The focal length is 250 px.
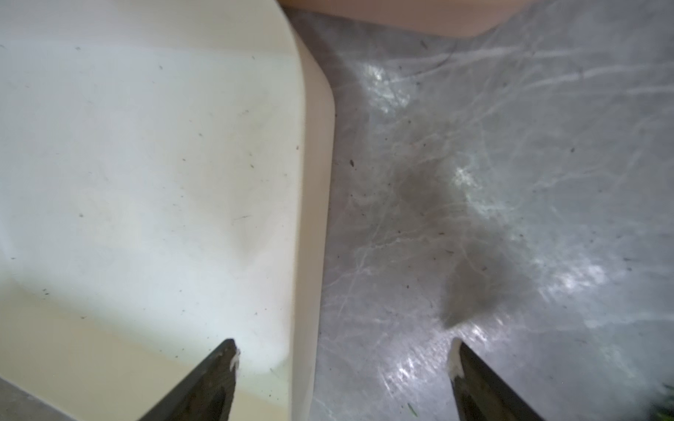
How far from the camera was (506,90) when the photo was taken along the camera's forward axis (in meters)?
0.081

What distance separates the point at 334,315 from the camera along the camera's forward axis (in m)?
0.124

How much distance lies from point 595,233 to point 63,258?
0.959 ft

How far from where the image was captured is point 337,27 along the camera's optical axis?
0.291ft

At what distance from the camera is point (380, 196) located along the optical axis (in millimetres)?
102

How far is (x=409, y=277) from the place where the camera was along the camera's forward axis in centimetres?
10.8

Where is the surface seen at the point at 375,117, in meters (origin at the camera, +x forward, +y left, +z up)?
(0.094, -0.014, 0.033)

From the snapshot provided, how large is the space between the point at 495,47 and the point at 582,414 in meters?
0.136

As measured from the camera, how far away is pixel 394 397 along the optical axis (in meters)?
0.126

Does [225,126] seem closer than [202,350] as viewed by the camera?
Yes

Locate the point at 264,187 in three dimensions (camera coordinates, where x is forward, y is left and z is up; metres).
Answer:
(0.112, 0.033, 0.010)

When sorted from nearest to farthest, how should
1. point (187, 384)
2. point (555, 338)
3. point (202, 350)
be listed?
point (187, 384), point (555, 338), point (202, 350)

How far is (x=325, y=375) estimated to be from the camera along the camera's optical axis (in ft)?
0.444

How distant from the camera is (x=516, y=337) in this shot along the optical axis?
0.101 metres

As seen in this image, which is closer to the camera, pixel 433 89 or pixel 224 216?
pixel 433 89

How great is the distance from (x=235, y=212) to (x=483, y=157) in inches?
4.21

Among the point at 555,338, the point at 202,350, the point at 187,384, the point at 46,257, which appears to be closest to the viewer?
the point at 187,384

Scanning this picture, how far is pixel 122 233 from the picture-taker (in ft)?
0.476

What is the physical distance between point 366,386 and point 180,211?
5.06 inches

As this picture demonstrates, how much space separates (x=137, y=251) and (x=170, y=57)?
0.105m

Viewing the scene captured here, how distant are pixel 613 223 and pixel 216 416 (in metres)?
0.144

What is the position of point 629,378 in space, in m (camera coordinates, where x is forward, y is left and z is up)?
(0.093, -0.108, -0.058)

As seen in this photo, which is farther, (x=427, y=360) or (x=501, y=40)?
(x=427, y=360)
